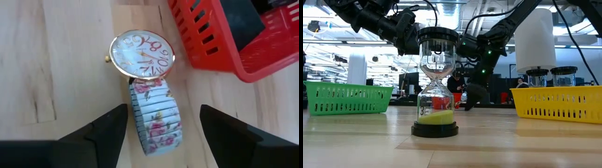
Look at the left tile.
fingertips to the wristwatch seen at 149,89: left 1.1cm, up 2.3cm, back 1.6cm
